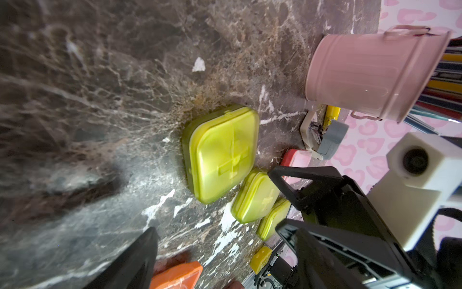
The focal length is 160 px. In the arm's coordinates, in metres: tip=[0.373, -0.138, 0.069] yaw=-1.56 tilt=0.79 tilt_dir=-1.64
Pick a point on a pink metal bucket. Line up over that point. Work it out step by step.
Pink metal bucket: pixel (369, 75)
Where the gripper would land: (174, 184)
Error right in the picture ≈ 0.218 m
Error up in the picture ≈ 0.062 m
Picture right, in the arm's axes = (cos(yaw), sin(yaw)) = (cos(-1.56), sin(-1.56)) = (0.011, -1.000)
Picture up, in the arm's axes = (-sin(yaw), cos(yaw)) = (1.000, 0.011)
Move = error right × picture right + error up × picture up = 0.218 × (0.011, -1.000) + 0.062 × (1.000, 0.011) = (0.064, -0.217) m
Goal = tip + move = (0.373, -0.138) + (0.064, -0.217) = (0.437, -0.355) m
Distance to move = √(0.064² + (-0.217)²) = 0.226 m
Lined up before the move (within 0.02 m)? 0.226 ≥ 0.02, so no
